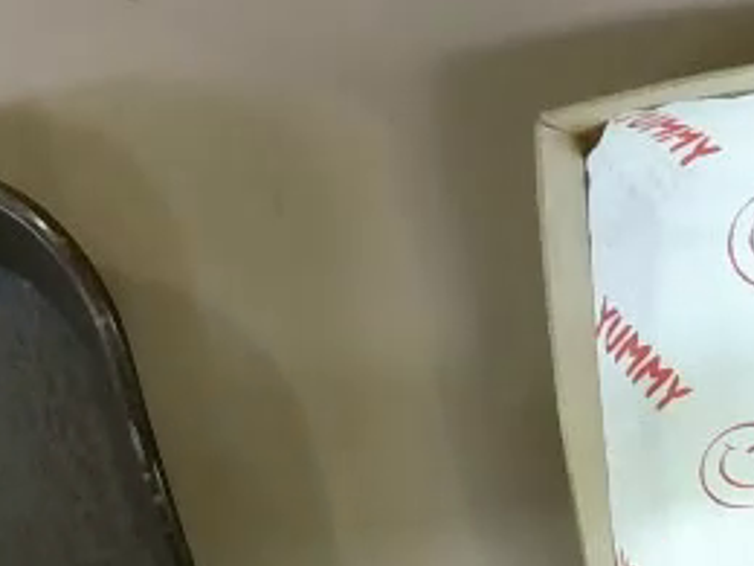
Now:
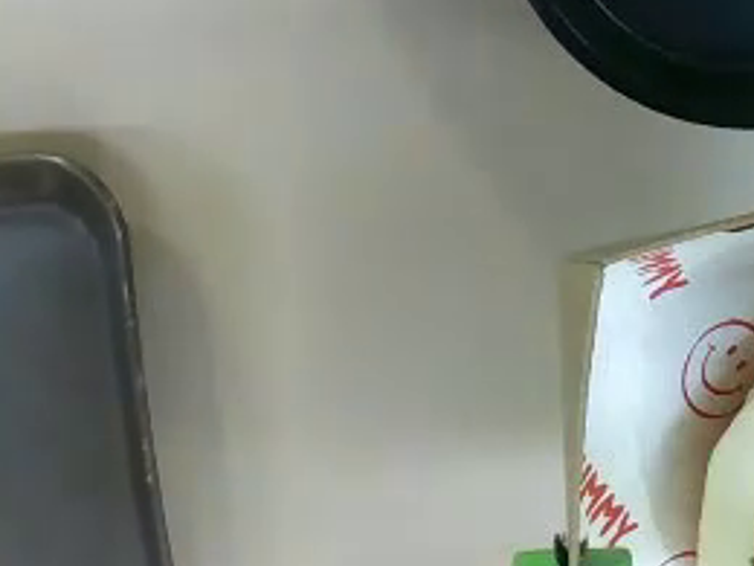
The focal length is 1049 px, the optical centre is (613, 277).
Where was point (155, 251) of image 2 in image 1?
[185, 323]
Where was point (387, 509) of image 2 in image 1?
out of view
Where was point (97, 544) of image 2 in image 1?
out of view
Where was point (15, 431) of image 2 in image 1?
out of view
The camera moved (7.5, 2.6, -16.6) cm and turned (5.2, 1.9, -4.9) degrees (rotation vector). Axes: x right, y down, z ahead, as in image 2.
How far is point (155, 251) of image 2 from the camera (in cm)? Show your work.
In image 1: (185, 323)
Lens distortion: too large to triangulate
Depth: about 33.2 cm
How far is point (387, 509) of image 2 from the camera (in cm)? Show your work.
In image 1: out of view, so can't triangulate
Depth: about 36.6 cm
